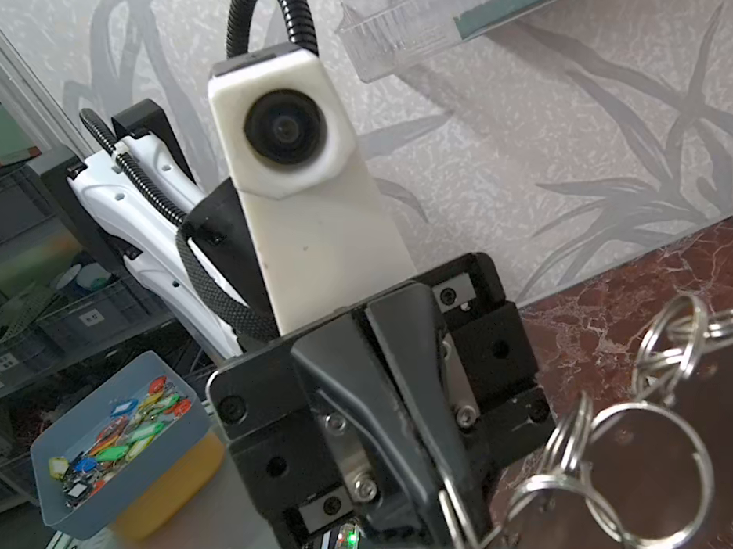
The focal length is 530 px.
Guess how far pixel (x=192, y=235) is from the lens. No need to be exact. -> Pixel (x=192, y=235) sits 25 cm from the camera.
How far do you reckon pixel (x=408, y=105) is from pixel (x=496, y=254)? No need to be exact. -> Measured point to point, pixel (x=408, y=105) and pixel (x=496, y=254) are 23 cm apart.
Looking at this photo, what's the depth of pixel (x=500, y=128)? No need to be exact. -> Pixel (x=500, y=128) has a depth from the camera of 67 cm.
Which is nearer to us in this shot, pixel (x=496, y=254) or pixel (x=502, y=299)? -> Comparing pixel (x=496, y=254) with pixel (x=502, y=299), the nearer to the camera is pixel (x=502, y=299).
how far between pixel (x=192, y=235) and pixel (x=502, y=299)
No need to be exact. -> Pixel (x=192, y=235) and pixel (x=502, y=299) are 14 cm apart.
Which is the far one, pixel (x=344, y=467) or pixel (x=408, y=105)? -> Ranking pixel (x=344, y=467) and pixel (x=408, y=105) by depth, the farther comes out as pixel (x=408, y=105).
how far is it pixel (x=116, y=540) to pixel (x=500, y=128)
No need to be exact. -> Taking depth into account, pixel (x=116, y=540) and pixel (x=500, y=128) are 70 cm apart.
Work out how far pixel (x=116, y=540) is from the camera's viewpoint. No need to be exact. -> In this image, the depth of pixel (x=116, y=540) is roughly 75 cm.
